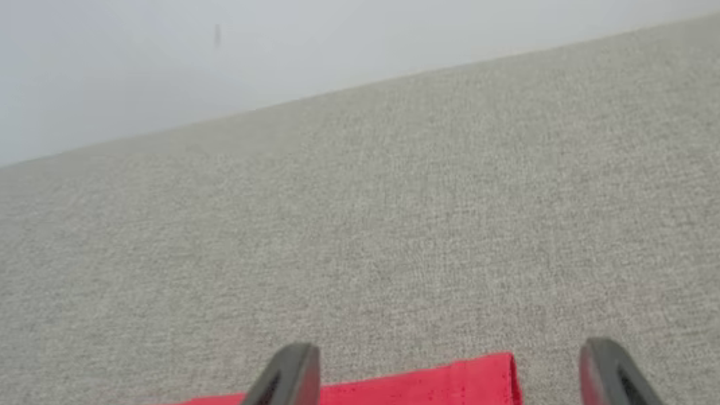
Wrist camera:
Query: Pick the farther one: pixel (280, 43) or pixel (298, 269).
Result: Pixel (280, 43)
Query: Which is farther from the spot the photo was taken from, pixel (538, 252) or pixel (217, 57)?
Result: Pixel (217, 57)
Query: What is the Euclidean distance between pixel (298, 269) and pixel (217, 57)? Write numbers in words.
Result: Fourteen inches
Query: Quick one: depth of pixel (549, 61)? Write numbers in words.
Result: Fourteen inches
Query: Is pixel (327, 49) nearer to the camera than pixel (308, 293), or the other way round?
Result: Pixel (308, 293)
Query: how far is it pixel (327, 49) to pixel (308, 293)
Write numbers in words.
Result: Thirteen inches
